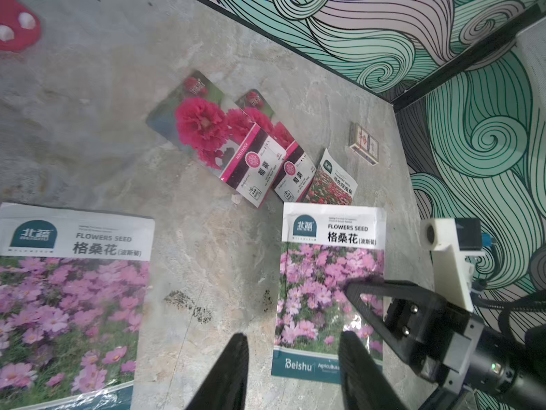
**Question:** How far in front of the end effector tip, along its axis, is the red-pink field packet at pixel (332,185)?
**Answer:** Looks like 36.1 cm.

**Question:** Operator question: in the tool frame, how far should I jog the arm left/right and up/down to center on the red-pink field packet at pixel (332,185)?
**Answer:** It's 7.7 cm to the right and 8.0 cm down in the gripper's frame.

